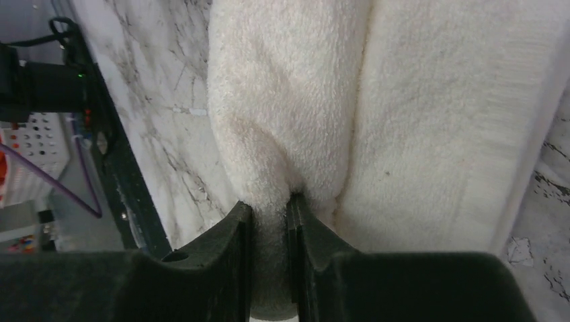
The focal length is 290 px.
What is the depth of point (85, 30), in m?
0.389
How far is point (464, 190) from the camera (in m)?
0.109
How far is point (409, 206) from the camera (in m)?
0.121
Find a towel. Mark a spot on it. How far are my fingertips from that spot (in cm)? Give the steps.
Where the fingertips would meet: pixel (273, 198), depth: about 14.9 cm
Towel: pixel (288, 43), depth: about 11.4 cm
Ahead = object depth - fingertip depth = 11.4 - 14.9 = -3.5 cm
Right of the fingertips: about 0.7 cm
Down from the fingertips: about -6.5 cm
Straight-line distance = sqrt(ahead^2 + right^2 + down^2) = sqrt((-3.5)^2 + 0.7^2 + (-6.5)^2) = 7.4 cm
